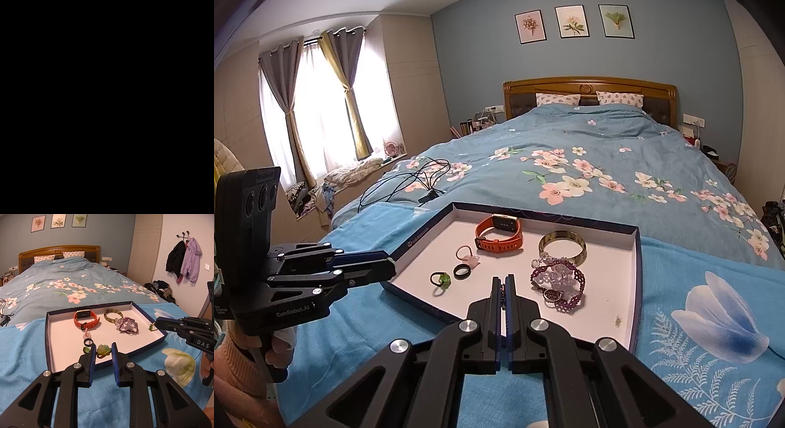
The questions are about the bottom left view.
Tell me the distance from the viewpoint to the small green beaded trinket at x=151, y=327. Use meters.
0.184 meters or so.

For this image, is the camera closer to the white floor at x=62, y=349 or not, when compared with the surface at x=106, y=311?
Yes.

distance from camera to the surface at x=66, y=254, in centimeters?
153.1 centimeters.

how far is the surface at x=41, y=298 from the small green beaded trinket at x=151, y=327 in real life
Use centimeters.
I get 51.3 centimeters.

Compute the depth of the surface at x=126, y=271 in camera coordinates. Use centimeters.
Depth: 250.5 centimeters.

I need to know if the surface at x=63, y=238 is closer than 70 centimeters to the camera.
No.

